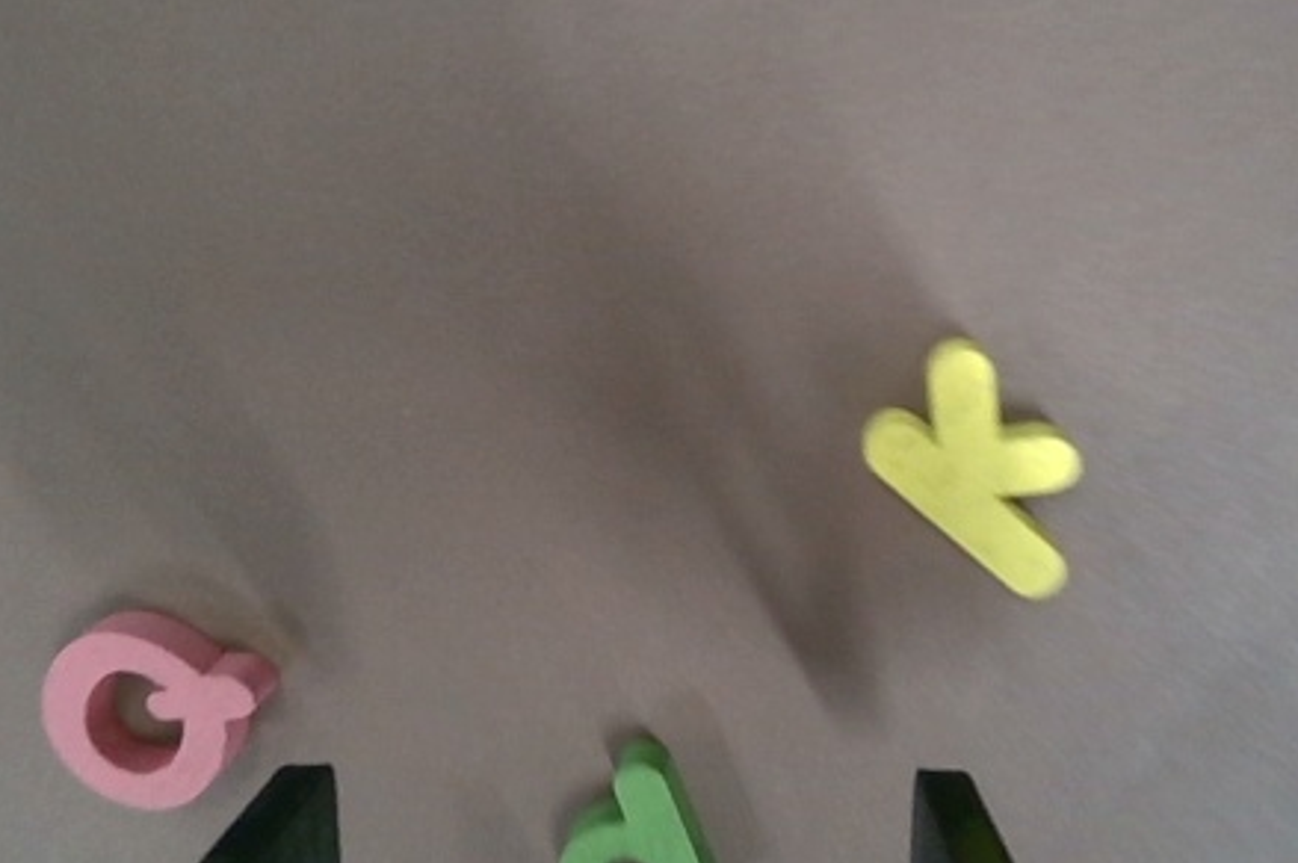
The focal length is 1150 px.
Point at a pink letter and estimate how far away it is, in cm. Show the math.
Position in the image: (152, 710)
Edges: (55, 663), (237, 754)
Size in the image = sqrt((237 - 55)**2 + (754 - 663)**2) = 203 px
True size ~ 3.3 cm
Distance = focal length * true size / size in the image = 1150 * 3.3 / 203 = 18.7 cm
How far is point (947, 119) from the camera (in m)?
0.153
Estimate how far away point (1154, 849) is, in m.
0.175
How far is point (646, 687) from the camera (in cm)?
18.0
